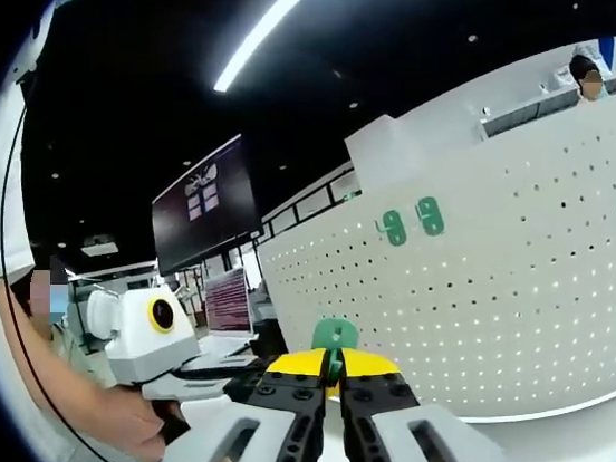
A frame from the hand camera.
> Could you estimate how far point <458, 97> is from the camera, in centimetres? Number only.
202.5
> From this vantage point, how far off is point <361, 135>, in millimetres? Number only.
2942
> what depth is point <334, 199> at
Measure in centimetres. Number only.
411.6
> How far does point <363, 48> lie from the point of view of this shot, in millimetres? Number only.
1765
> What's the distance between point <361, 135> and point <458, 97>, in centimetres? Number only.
140.1
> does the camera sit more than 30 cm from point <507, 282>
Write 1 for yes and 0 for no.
0
